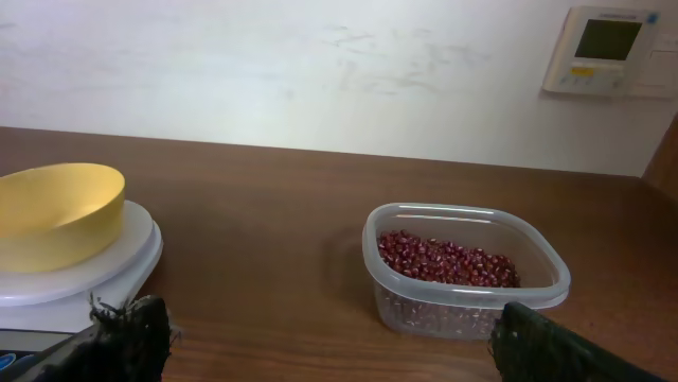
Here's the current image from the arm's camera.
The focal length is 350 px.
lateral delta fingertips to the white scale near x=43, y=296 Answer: left 8.9 in
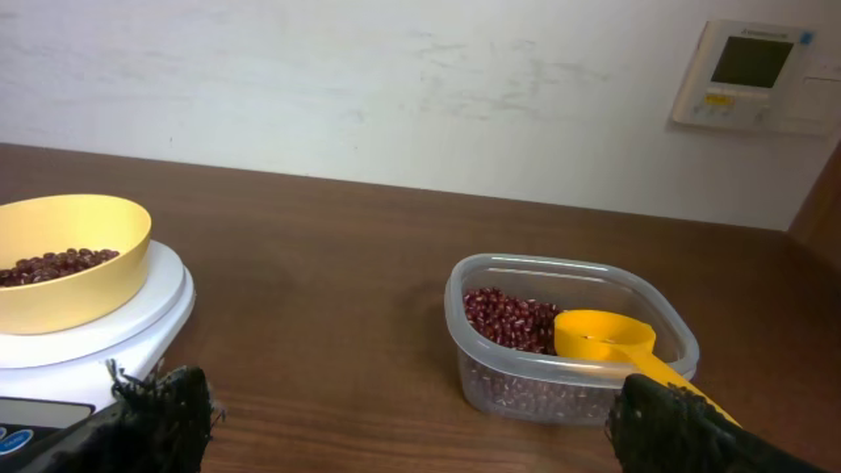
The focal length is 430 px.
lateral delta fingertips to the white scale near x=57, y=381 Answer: left 8.6 in
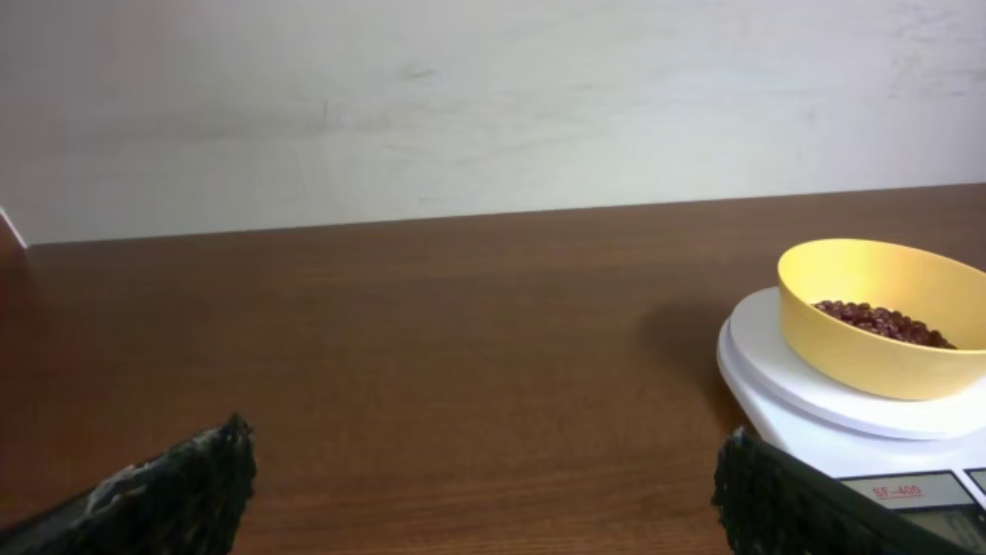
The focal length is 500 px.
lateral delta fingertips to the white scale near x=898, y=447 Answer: right 8.5 in
